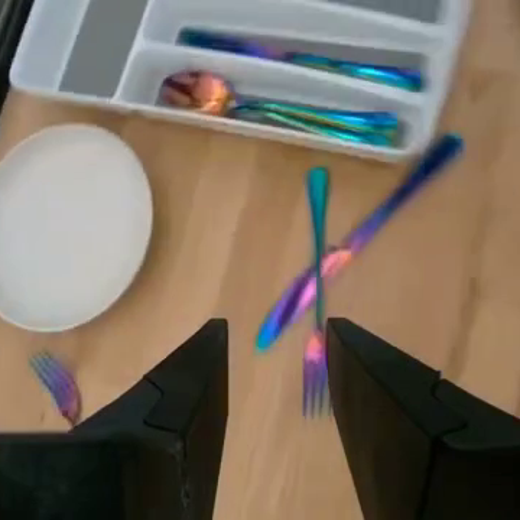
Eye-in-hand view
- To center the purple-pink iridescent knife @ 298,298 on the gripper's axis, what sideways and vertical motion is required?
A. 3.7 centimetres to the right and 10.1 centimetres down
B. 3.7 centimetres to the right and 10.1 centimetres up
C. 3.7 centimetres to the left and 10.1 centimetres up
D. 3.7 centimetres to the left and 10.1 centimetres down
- A. 3.7 centimetres to the right and 10.1 centimetres down
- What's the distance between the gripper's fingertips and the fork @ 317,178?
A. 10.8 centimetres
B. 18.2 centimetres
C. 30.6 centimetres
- C. 30.6 centimetres
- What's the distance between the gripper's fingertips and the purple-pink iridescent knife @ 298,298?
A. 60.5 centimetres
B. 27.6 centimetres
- B. 27.6 centimetres
